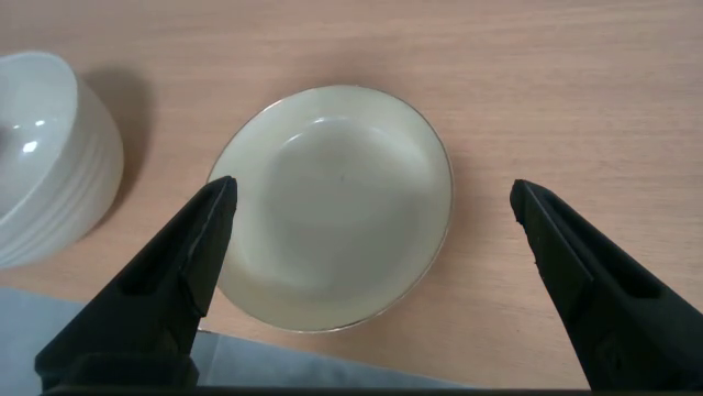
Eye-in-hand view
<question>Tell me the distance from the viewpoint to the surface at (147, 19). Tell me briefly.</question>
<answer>Close to 12.2 inches.</answer>
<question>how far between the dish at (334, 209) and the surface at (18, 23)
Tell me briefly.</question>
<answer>Close to 15.7 inches.</answer>
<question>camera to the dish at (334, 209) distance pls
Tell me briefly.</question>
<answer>The dish at (334, 209) sits about 7.6 inches away.</answer>
